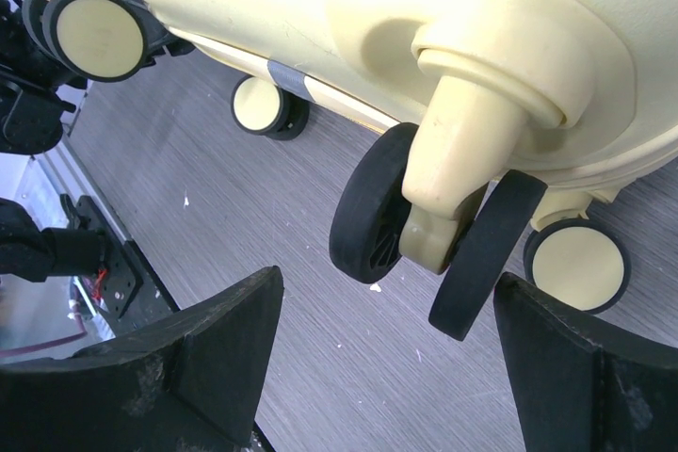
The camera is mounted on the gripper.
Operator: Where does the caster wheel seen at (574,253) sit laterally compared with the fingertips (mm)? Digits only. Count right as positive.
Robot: 106
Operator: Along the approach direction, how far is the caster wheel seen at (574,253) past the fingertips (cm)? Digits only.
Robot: 5.7
